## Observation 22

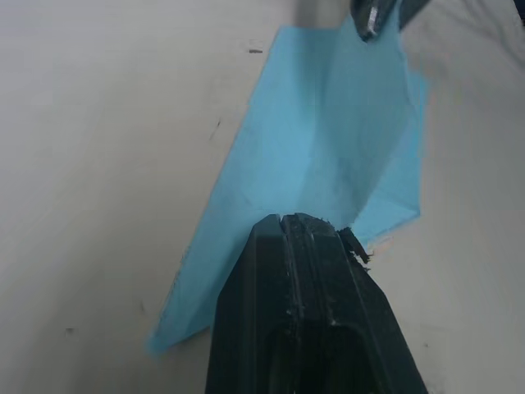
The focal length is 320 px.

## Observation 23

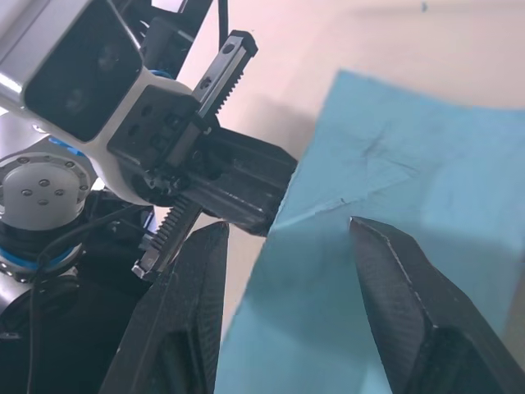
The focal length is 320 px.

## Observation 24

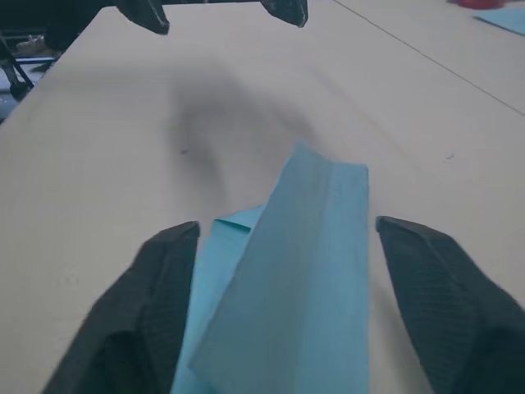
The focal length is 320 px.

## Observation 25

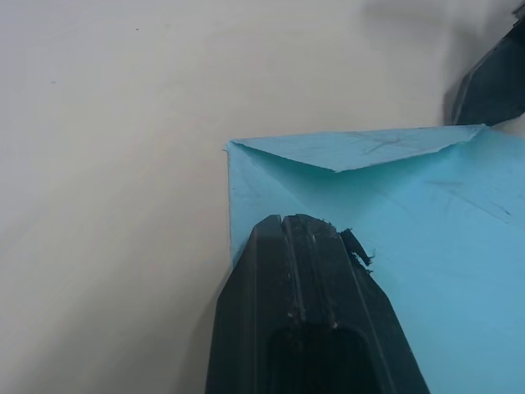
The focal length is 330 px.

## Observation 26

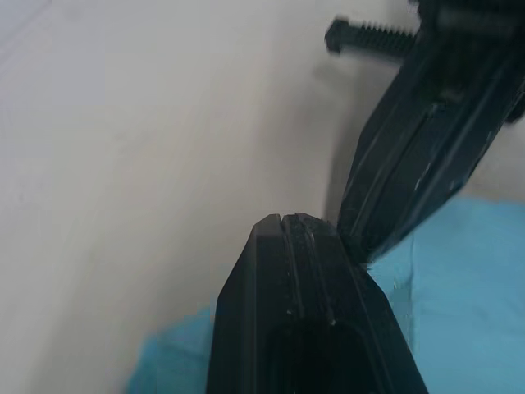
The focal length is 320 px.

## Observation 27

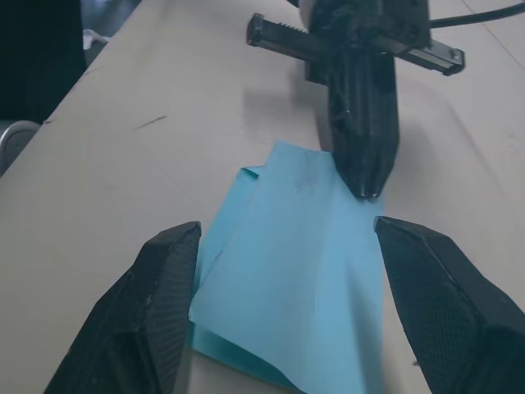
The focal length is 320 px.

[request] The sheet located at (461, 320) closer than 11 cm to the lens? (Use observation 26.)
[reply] yes
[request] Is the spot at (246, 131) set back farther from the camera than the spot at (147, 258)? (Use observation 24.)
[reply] yes
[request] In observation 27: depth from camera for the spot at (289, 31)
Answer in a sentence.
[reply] Seen from the camera, the spot at (289, 31) lies at a depth of 15.9 cm.
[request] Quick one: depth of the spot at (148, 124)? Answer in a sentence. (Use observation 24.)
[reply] The depth of the spot at (148, 124) is 22.5 cm.
